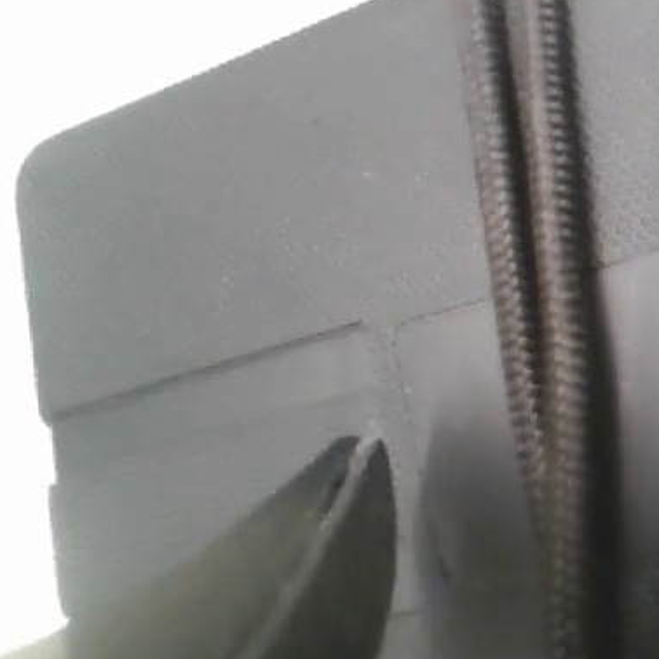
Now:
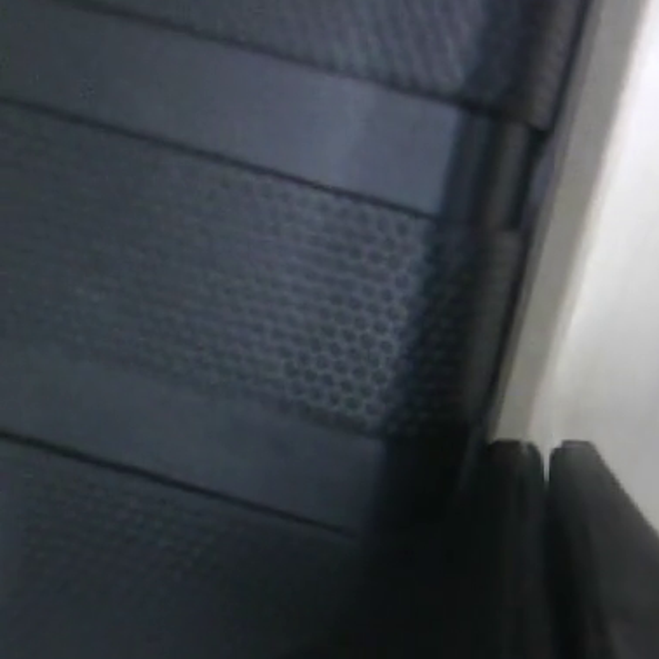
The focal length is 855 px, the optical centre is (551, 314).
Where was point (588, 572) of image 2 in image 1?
on the gripper
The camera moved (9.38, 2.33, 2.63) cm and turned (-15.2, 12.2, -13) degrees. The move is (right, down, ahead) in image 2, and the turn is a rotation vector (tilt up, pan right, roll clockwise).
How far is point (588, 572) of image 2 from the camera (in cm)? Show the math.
In image 1: it moves with the camera, so can't triangulate
Depth by eye: about 8.1 cm
